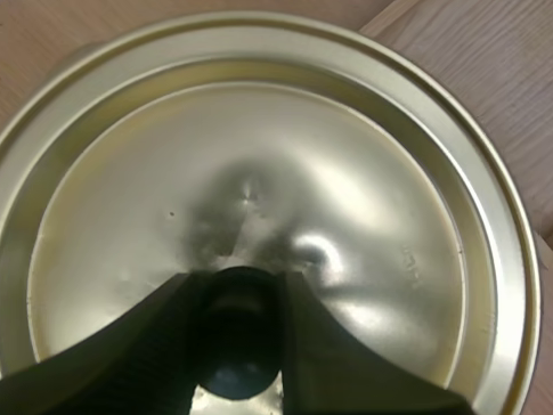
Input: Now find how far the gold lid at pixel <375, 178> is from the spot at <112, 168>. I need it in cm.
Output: I get 9 centimeters.
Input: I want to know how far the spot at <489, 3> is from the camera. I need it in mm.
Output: 234 millimeters, roughly.
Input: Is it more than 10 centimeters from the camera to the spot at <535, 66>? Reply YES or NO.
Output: YES.
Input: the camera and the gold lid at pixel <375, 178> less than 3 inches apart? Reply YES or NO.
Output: NO.
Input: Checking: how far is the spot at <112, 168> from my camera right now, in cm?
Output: The depth is 15 centimeters.
